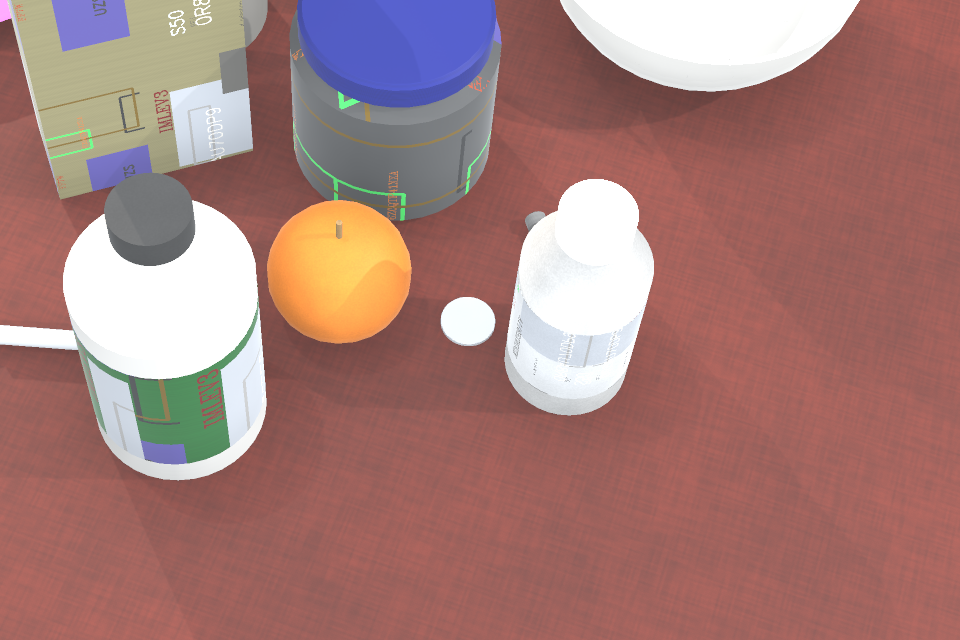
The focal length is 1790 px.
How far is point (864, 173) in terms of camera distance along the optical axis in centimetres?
81.8

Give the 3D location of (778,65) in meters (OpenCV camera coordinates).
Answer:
(0.130, -0.111, 0.779)

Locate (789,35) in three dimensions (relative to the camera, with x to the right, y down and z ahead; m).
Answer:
(0.145, -0.133, 0.838)

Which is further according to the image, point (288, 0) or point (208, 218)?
point (288, 0)

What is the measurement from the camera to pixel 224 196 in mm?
788

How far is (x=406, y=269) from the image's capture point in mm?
731

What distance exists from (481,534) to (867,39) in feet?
1.053

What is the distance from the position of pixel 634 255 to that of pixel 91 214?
0.252 m

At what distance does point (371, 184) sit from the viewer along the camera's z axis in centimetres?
75.8

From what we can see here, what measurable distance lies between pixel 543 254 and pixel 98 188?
22.2 cm

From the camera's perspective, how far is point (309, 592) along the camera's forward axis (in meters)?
0.699

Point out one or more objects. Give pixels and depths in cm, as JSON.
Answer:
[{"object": "bottle", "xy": [579, 300], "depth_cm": 67.3}]

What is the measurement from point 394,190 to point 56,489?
0.187 m

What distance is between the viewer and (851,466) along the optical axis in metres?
0.742

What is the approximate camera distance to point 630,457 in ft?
2.419

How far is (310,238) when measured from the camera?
71.7 cm

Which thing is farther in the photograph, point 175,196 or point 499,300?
point 499,300
